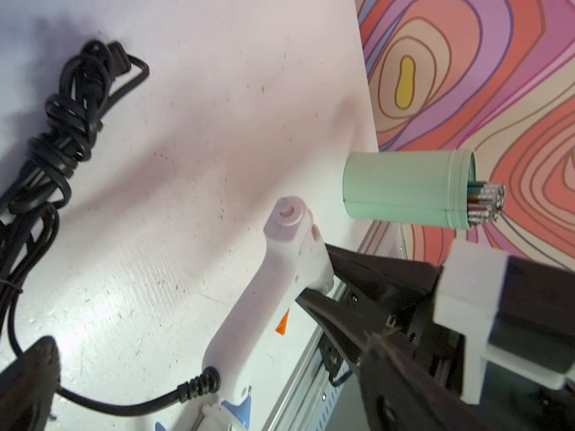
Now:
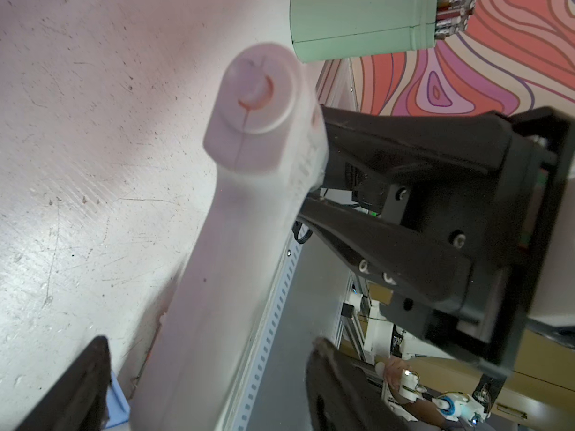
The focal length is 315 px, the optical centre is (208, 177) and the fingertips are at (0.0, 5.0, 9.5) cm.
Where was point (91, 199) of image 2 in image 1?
[181, 287]
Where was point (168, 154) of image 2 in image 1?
[235, 269]
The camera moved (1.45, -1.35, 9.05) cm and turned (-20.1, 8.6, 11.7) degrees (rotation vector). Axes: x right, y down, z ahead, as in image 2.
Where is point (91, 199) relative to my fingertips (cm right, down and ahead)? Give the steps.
Match in image 1: (181, 287)
Lens distortion: small
Corrected for the turn = (181, 287) rotated by (20.1, -8.6, -11.7) degrees = (146, 182)
Disparity in x = 146 - 91 = 55 px
Pixels from centre = 146 - 208 = -62 px
Depth = (focal length · move right - pixels from centre · move ahead) / disparity = (315 · 1.45 - (-62) · 9.05) / 55 = (456.75 - (-561.1)) / 55 = 1017.85 / 55 = 18.5 cm
Right of the camera = (x - centre x) · depth / focal length = (91 - 208) · 18.5 / 315 = -6.9 cm
Down from the camera = (y - centre y) · depth / focal length = (199 - 177) · 18.5 / 315 = 1.3 cm
Offset = (right, down, depth) - fingertips = (-6.9, 1.3, 18.5) - (0.0, 5.0, 9.5) = (-6.9, -3.7, 9.0) cm
Between the fingers? no
